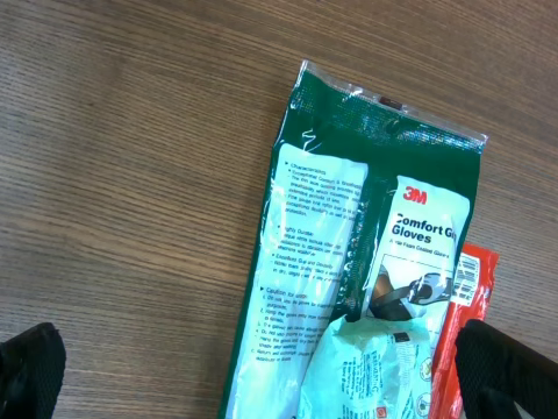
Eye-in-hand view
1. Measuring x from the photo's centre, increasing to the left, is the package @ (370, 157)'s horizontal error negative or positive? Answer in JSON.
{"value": "negative"}
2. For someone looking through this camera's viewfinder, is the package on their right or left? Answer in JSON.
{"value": "right"}
